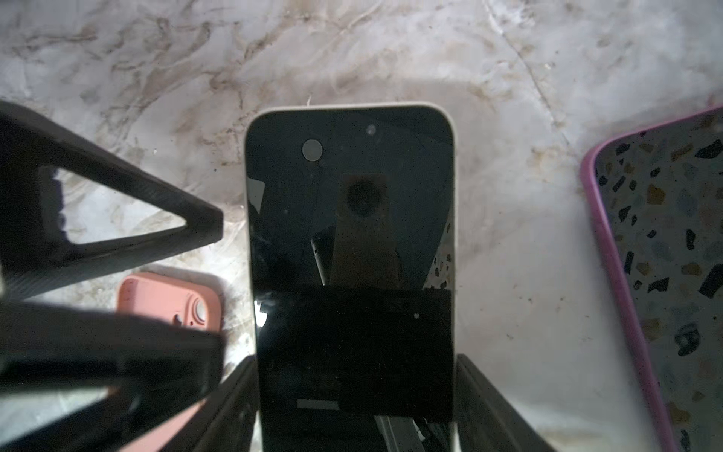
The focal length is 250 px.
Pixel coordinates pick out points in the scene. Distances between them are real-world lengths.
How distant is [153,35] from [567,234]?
0.27 metres

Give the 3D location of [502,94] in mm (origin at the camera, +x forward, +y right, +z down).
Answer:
(120, 69, -58)

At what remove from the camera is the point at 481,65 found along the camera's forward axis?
0.12 meters

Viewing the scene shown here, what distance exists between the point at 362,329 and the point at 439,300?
2.7 centimetres

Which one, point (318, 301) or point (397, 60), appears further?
point (397, 60)

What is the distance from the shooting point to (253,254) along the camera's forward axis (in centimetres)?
8.6

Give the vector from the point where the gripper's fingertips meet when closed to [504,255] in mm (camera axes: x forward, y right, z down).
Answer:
(24, 70, -37)

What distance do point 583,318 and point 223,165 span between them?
0.657ft

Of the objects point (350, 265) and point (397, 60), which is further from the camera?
point (397, 60)

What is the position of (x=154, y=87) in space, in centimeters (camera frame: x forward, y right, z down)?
(17.0, -13.6, -8.6)

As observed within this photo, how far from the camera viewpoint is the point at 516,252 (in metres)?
0.12

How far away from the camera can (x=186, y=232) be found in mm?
114

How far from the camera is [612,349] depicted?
0.11 metres

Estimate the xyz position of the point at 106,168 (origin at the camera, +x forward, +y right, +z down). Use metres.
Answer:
(0.095, -0.094, -0.019)

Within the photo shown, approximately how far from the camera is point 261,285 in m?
0.09

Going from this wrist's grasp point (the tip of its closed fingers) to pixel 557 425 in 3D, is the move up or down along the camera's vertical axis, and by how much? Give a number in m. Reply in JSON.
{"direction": "down", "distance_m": 0.033}

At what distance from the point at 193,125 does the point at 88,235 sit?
113 mm

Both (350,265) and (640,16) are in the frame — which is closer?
(350,265)

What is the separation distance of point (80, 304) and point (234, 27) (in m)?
0.21

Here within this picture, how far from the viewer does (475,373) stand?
0.268 ft

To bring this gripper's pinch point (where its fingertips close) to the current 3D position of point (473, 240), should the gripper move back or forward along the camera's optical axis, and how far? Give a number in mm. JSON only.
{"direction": "forward", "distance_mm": 27}

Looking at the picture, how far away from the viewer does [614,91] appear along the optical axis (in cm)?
11.0

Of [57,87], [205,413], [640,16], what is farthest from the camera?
[57,87]

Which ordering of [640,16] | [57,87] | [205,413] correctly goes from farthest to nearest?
[57,87] > [640,16] > [205,413]

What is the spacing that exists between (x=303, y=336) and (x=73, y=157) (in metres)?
0.10

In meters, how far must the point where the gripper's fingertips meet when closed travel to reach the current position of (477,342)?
0.06

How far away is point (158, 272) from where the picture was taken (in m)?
0.17
